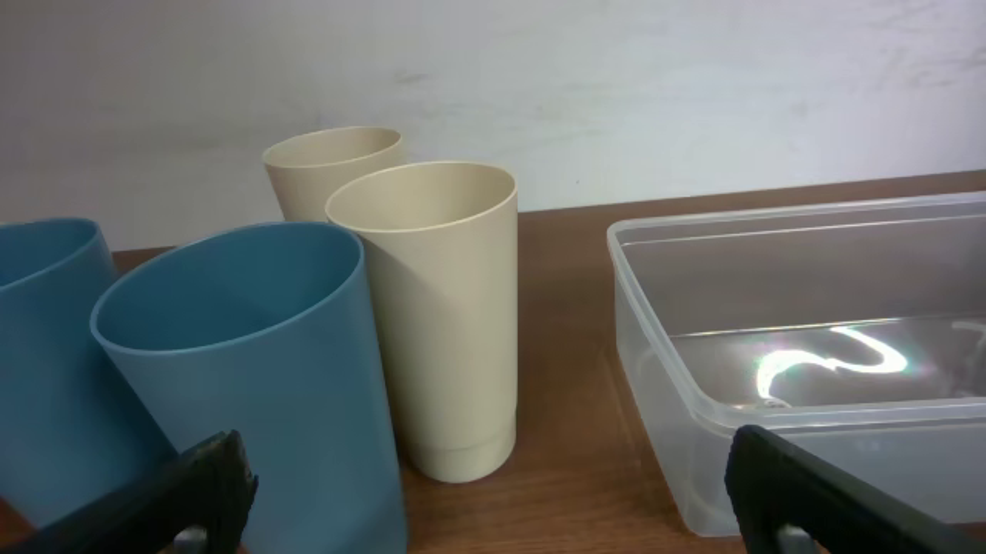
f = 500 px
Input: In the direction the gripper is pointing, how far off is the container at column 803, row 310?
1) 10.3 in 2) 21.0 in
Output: 1
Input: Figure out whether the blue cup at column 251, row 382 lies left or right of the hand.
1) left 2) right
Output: 1
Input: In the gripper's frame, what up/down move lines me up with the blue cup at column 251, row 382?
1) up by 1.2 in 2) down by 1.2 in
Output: 2
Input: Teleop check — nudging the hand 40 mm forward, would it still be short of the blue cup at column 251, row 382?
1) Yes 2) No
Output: 1
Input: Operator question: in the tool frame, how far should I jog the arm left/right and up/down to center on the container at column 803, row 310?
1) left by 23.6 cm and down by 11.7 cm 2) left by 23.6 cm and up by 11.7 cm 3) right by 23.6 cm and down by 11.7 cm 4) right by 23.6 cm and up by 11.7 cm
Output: 3
